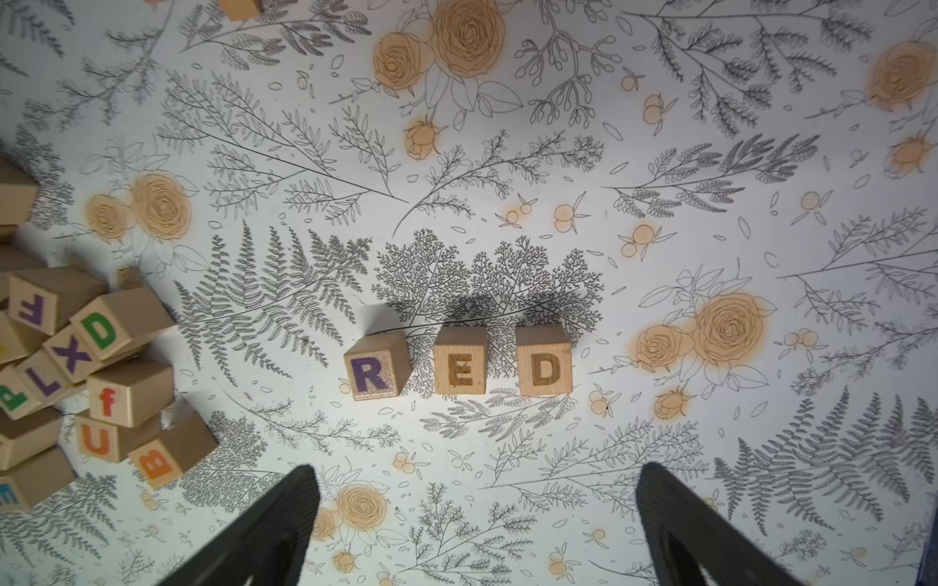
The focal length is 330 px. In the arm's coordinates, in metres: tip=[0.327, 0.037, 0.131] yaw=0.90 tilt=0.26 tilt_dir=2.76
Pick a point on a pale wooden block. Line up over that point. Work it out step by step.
Pale wooden block: at (460, 343)
Spot straight below the gripper: (488, 352)
Error right in the image: about -0.015 m
Error up in the image: about 0.005 m
Image right, in the arm's axes = (cos(yaw), sin(yaw)) = (cos(0.90), sin(0.90)) = (0.622, 0.783)
Image up, in the arm's axes = (-sin(yaw), cos(yaw)) = (-0.783, 0.622)
Move = error right * image right + error up * image up = -0.015 * (0.622, 0.783) + 0.005 * (-0.783, 0.622) = (-0.013, -0.009) m
New position = tip + move = (0.327, 0.037) + (-0.013, -0.009) = (0.314, 0.028) m
Length of the move = sqrt((-0.013)^2 + (-0.009)^2) = 0.016 m
Already lined up (within 0.02 m)? 0.016 < 0.02, so yes
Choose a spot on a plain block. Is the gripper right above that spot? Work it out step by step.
Plain block: at (132, 387)
Spot straight below the gripper: (488, 352)
Error right in the image: about -0.227 m
Error up in the image: about -0.029 m
Image right, in the arm's axes = (cos(yaw), sin(yaw)) = (cos(0.90), sin(0.90)) = (0.622, 0.783)
Image up, in the arm's axes = (-sin(yaw), cos(yaw)) = (-0.783, 0.622)
Move = error right * image right + error up * image up = -0.227 * (0.622, 0.783) + (-0.029) * (-0.783, 0.622) = (-0.118, -0.196) m
New position = tip + move = (0.327, 0.037) + (-0.118, -0.196) = (0.209, -0.159) m
Length of the move = sqrt((-0.118)^2 + (-0.196)^2) = 0.229 m
Lined up (within 0.02 m)? 0.229 >= 0.02, so no
